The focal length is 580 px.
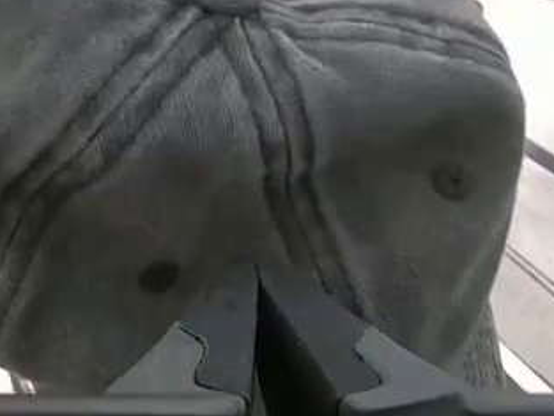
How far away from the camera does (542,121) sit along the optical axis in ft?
6.628

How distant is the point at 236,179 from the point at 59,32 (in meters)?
0.039

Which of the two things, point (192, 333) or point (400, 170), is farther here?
point (400, 170)

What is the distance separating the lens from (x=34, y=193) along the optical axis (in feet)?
0.302

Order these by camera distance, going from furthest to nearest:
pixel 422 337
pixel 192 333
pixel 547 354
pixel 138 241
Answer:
pixel 547 354 → pixel 422 337 → pixel 138 241 → pixel 192 333

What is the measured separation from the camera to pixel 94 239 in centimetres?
9.7

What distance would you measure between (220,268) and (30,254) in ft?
0.110

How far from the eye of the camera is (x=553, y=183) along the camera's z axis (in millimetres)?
1780

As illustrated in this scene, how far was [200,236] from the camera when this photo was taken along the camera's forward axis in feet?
0.331

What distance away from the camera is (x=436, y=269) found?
4.62 inches

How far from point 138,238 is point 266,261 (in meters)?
0.023

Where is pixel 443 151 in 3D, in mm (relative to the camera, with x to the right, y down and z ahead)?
(31, -11, 112)

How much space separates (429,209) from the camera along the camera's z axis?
0.114 m

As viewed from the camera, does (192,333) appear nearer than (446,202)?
Yes

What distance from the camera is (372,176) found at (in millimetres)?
108

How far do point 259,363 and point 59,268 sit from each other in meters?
0.038

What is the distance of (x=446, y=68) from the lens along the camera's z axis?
10.8 centimetres

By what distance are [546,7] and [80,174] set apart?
9.899ft

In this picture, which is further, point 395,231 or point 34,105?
point 395,231

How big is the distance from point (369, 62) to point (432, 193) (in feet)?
0.092

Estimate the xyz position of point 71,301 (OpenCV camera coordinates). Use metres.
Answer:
(-0.037, 0.017, 0.101)

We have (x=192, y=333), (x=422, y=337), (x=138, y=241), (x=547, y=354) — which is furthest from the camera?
(x=547, y=354)

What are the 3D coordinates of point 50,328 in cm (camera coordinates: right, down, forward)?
(-4.2, 2.2, 10.2)
